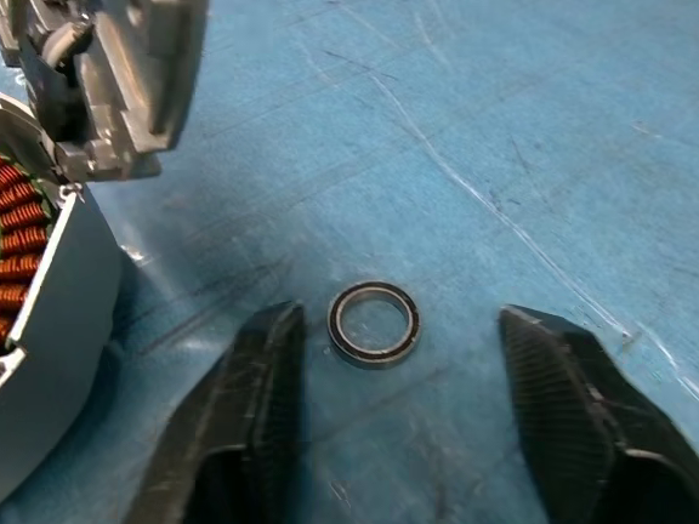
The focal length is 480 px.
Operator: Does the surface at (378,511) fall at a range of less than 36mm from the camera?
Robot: No.
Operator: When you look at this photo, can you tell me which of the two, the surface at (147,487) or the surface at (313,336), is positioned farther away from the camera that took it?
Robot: The surface at (313,336).
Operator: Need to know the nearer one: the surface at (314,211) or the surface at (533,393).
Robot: The surface at (533,393).
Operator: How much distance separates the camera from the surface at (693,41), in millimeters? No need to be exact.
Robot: 190mm.
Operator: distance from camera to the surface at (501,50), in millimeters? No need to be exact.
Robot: 179mm.
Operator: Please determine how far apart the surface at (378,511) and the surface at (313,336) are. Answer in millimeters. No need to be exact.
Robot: 37mm.
